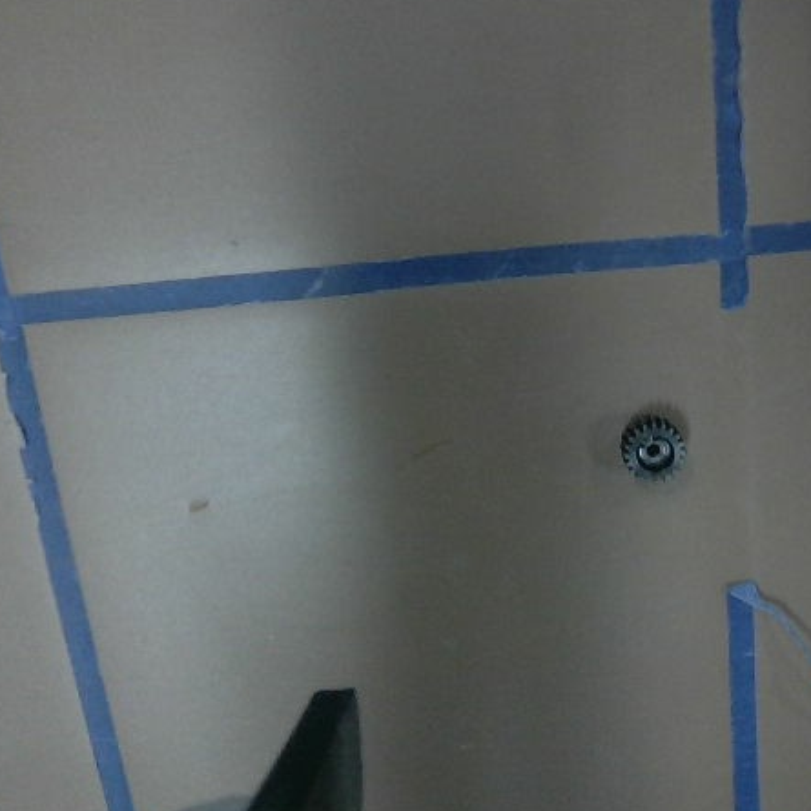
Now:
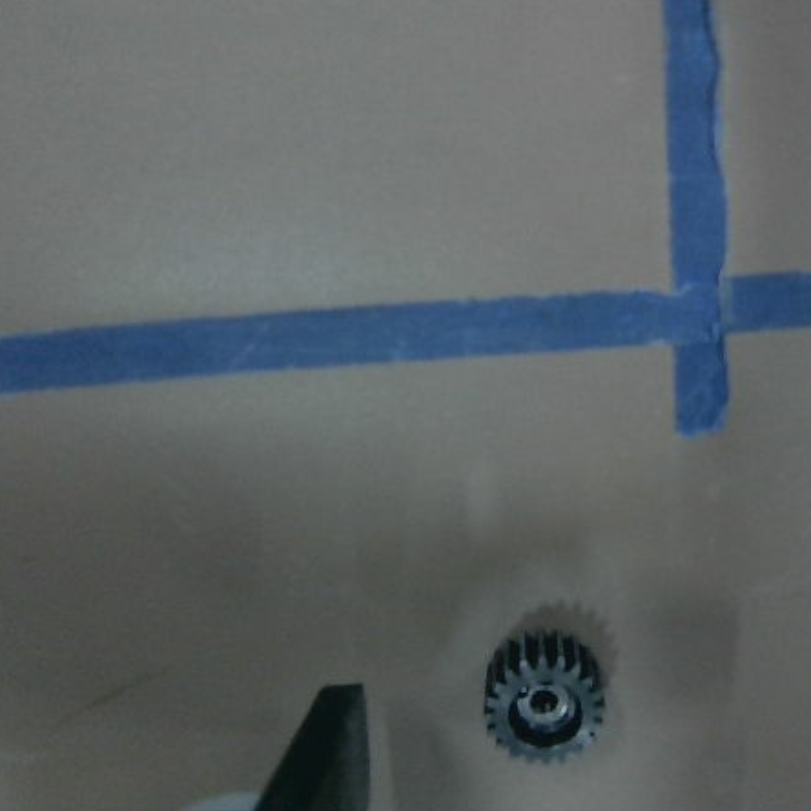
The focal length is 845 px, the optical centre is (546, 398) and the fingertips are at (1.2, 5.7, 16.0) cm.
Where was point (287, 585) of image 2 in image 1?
[516, 392]
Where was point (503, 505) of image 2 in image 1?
[632, 347]
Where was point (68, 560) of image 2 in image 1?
[407, 379]
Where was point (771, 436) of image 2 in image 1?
[770, 309]
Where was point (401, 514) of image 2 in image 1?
[578, 353]
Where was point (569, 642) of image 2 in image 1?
[666, 420]
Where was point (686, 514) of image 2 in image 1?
[726, 352]
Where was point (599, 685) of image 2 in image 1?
[683, 440]
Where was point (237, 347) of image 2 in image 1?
[498, 266]
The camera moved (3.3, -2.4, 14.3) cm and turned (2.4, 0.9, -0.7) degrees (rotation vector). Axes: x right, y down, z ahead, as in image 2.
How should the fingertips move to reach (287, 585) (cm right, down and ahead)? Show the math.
Match in image 1: (516, 392)
Lens distortion: small
Corrected for the turn = (516, 392) rotated by (-2.4, -0.9, 0.7) degrees = (503, 427)
Shift in x = 503 - 287 = 216 px
Pixels from centre = 503 - 546 = -43 px
Depth = (focal length × move right - pixels from centre × move ahead) / shift = (845 × 3.3 - (-43) × 14.3) / 216 = (2788.5 - (-614.9)) / 216 = 3403.4 / 216 = 15.8 cm
Right of the camera = (x - centre x) × depth / focal length = (287 - 546) × 15.8 / 845 = -4.8 cm
Down from the camera = (y - centre y) × depth / focal length = (585 - 398) × 15.8 / 845 = 3.5 cm
Offset = (right, down, depth) - fingertips = (-4.8, 3.5, 15.8) - (1.2, 5.7, 16.0) = (-6.0, -2.2, -0.2) cm
If I closed now, would that point be between the fingertips? no
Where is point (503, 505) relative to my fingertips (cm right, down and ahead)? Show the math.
Match in image 1: (632, 347)
Lens distortion: small
Corrected for the turn = (632, 347) rotated by (-2.4, -0.9, 0.7) degrees = (619, 383)
Shift in y = 383 - 505 = -122 px
Pixels from centre = 383 - 398 = -15 px
Depth = (focal length × move down - pixels from centre × move ahead) / shift = (845 × (-2.4) - (-15) × 14.3) / (-122) = (-2028 - (-214.5)) / (-122) = -1813.5 / (-122) = 14.9 cm
Right of the camera = (x - centre x) × depth / focal length = (503 - 546) × 14.9 / 845 = -0.8 cm
Down from the camera = (y - centre y) × depth / focal length = (505 - 398) × 14.9 / 845 = 1.9 cm
Offset = (right, down, depth) - fingertips = (-0.8, 1.9, 14.9) - (1.2, 5.7, 16.0) = (-2.0, -3.8, -1.1) cm
If I closed now, would that point be between the fingertips? no
